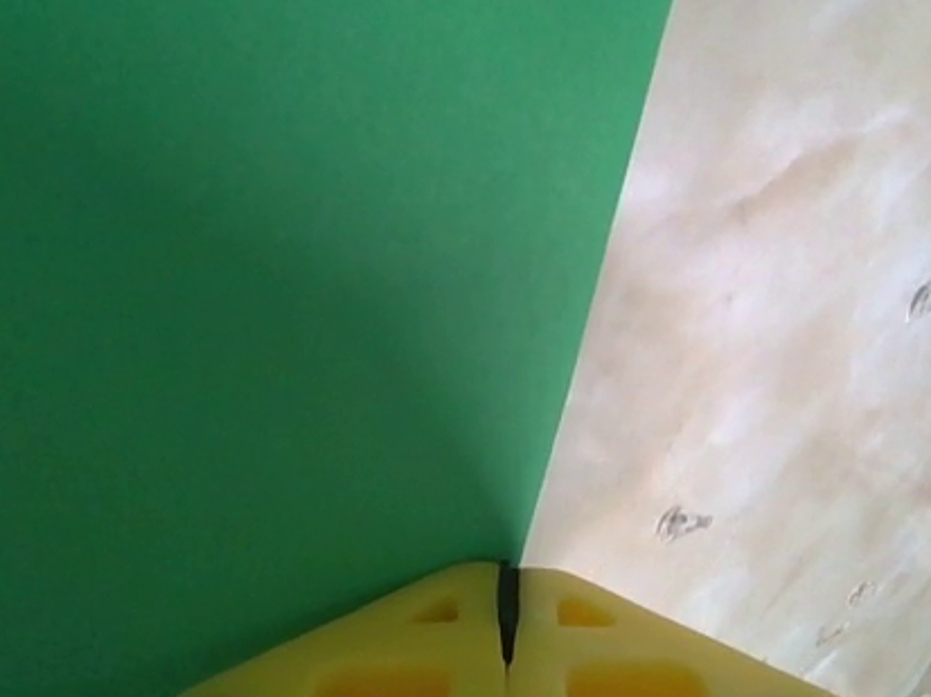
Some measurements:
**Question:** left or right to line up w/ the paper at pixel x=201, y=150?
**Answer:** left

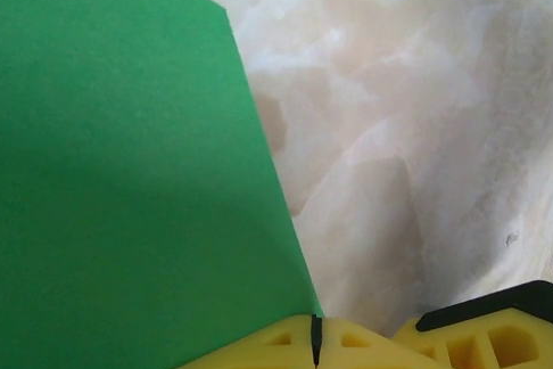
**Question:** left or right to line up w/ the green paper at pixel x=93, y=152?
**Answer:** left

